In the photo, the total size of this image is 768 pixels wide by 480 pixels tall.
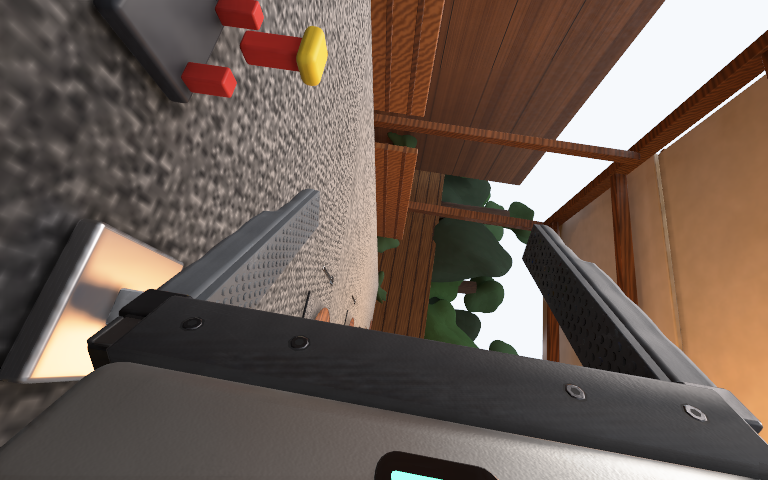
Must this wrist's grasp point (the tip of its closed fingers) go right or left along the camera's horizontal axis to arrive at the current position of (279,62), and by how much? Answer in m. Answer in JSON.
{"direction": "left", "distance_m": 0.102}

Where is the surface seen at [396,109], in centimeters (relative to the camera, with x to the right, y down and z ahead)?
(7.9, -82.7, 212.2)

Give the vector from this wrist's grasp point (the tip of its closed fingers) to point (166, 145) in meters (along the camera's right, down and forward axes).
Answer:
(-0.191, -0.064, 0.052)

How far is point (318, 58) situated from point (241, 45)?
5.7cm

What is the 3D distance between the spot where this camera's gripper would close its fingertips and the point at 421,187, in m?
8.60

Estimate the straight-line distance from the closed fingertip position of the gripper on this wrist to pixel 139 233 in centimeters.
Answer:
20.7

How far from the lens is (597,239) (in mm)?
4522

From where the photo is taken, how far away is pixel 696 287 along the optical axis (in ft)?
9.83

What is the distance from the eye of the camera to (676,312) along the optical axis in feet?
10.27

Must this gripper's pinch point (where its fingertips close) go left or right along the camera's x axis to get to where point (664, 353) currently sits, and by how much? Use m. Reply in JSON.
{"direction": "right", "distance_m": 0.061}

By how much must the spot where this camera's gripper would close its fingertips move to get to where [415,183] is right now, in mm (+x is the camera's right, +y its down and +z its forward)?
(794, -1456, 8475)

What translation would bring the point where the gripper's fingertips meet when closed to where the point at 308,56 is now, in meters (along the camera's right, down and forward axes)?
(-0.076, -0.119, 0.028)

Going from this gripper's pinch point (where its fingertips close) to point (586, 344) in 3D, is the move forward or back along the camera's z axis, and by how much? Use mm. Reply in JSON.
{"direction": "back", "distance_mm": 81}

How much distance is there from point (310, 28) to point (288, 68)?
32mm

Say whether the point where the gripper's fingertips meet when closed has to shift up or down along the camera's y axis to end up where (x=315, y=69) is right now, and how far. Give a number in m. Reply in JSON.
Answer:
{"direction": "up", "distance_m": 0.115}

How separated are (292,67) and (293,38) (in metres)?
0.02

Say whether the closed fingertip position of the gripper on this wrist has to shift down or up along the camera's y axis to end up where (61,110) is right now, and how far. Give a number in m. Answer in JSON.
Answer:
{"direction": "up", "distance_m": 0.060}

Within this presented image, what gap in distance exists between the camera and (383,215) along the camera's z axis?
144.59 inches

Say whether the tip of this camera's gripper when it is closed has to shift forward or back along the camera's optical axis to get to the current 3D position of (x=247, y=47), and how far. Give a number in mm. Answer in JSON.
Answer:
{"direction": "forward", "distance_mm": 37}

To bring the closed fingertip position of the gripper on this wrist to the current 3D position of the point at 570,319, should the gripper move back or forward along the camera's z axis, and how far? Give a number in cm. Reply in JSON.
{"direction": "back", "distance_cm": 6.7}
